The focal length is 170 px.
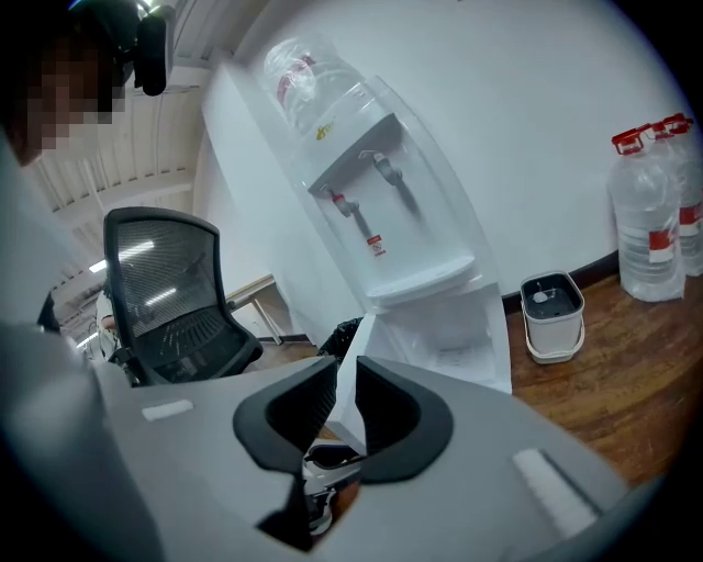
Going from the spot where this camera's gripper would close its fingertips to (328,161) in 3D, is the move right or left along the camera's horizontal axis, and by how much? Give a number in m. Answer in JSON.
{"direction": "left", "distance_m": 0.036}

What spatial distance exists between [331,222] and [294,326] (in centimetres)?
155.1

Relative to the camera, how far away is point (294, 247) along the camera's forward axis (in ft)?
2.478

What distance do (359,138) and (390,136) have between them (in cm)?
5.5

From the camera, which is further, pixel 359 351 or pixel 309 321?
pixel 309 321

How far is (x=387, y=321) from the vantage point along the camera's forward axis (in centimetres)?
38.7

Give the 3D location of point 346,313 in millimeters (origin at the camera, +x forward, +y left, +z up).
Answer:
(734, 19, -169)

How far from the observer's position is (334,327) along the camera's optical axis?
2.725 feet

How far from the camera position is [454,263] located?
0.877 feet

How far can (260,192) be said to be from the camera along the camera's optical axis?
746 mm

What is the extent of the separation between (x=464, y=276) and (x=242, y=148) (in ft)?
3.870

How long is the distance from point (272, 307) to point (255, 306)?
0.393 m

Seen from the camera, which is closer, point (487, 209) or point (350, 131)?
point (350, 131)

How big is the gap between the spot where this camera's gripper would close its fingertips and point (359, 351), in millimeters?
251

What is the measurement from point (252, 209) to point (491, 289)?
1105 millimetres

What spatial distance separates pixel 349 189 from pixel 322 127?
5.60 inches

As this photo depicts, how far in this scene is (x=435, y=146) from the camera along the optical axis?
0.203m

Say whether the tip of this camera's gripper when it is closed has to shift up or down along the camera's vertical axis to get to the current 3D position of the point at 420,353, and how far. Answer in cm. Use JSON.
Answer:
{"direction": "down", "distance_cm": 19.4}

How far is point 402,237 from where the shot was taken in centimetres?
31.9

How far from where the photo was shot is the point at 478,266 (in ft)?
0.785

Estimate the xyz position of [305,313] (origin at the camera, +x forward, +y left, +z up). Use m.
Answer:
(0.929, 0.260, -0.218)

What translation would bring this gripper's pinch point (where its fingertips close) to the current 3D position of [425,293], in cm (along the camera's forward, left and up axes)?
(18.5, -14.6, 2.0)

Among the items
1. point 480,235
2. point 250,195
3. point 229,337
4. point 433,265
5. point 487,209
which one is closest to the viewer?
point 480,235

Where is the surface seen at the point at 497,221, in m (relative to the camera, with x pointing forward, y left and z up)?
(0.463, -0.524, 0.196)

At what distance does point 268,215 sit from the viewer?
0.777 metres

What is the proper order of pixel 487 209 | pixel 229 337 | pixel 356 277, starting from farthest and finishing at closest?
pixel 229 337
pixel 487 209
pixel 356 277

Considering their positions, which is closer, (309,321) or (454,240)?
(454,240)
